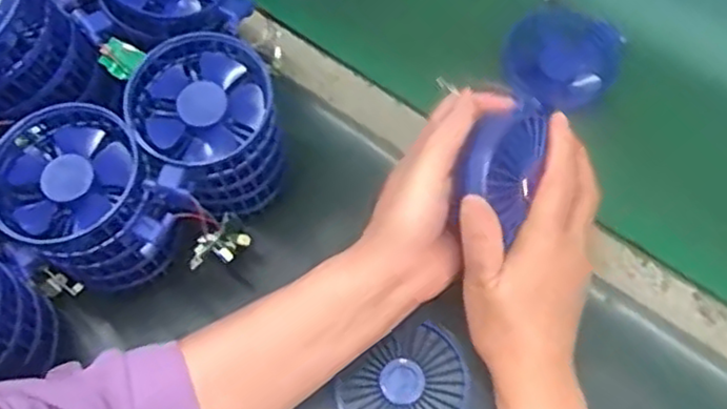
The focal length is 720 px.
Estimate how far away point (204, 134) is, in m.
0.45
